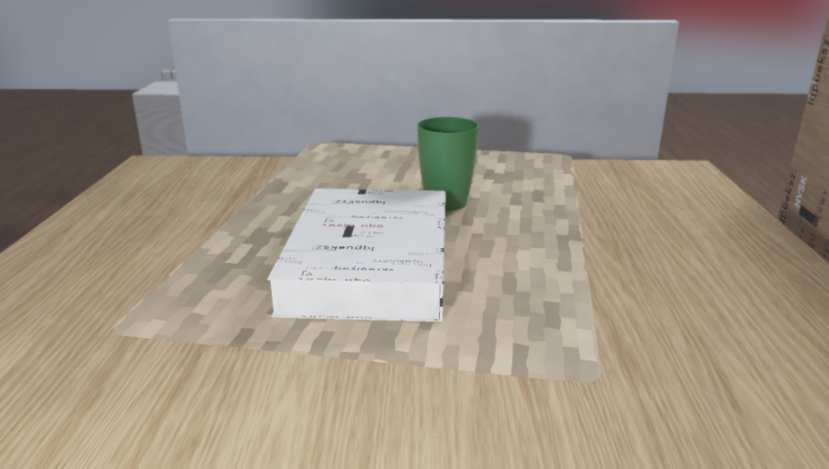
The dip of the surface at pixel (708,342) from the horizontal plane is 0 degrees.
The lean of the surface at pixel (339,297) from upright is 0 degrees.
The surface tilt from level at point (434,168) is 84 degrees.
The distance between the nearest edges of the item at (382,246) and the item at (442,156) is 2 centimeters.
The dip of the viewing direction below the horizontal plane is 25 degrees.
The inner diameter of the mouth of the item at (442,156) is 6 centimeters.
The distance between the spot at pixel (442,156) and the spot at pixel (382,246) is 16 centimeters.
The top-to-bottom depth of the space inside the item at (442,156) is 8 centimeters.
